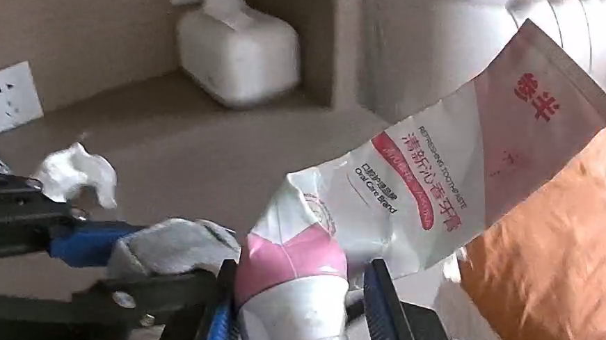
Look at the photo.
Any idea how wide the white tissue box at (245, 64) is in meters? 0.105 m
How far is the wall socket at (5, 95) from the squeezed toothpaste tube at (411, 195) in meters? 0.554 m
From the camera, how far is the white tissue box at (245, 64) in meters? 0.475 m
